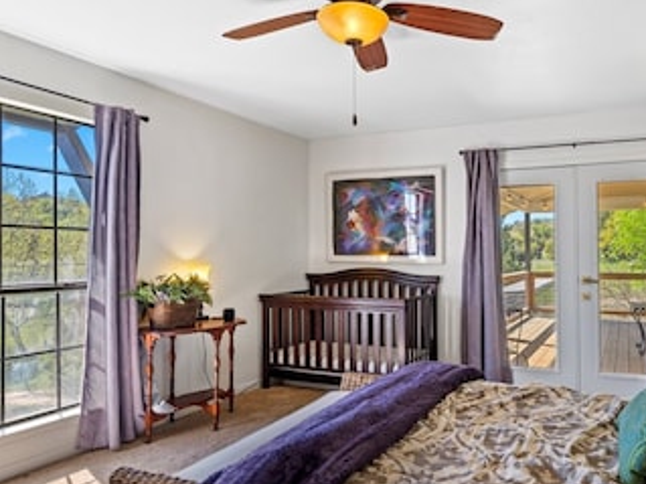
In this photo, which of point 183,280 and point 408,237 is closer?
point 183,280

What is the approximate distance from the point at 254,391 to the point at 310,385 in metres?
0.50

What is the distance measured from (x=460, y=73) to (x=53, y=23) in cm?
228

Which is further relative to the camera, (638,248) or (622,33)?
(638,248)

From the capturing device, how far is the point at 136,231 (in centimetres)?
369

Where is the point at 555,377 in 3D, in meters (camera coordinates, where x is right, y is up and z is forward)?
(2.03, -1.18, 4.09)

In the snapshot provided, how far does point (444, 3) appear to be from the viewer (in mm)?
2503

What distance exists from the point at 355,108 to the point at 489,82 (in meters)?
1.17

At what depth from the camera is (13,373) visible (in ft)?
11.0

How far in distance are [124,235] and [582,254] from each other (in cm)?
345

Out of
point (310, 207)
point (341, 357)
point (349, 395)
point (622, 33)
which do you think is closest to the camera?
point (349, 395)

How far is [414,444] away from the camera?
1634 millimetres

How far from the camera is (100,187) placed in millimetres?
3567

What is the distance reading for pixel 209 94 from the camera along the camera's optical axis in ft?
13.6

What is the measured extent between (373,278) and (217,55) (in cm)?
239

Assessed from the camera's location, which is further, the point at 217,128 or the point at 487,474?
the point at 217,128

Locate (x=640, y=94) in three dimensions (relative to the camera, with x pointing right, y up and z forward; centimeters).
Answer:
(237, 110, 355)

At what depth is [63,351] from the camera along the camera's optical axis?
3.56 meters

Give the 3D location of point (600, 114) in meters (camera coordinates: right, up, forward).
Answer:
(2.31, 1.06, 4.01)

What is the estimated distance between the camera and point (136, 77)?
3893mm

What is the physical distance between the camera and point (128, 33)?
313cm

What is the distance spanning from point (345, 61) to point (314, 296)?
213 cm

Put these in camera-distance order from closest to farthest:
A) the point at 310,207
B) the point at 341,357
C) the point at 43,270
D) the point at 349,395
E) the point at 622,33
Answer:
the point at 349,395 < the point at 622,33 < the point at 43,270 < the point at 341,357 < the point at 310,207
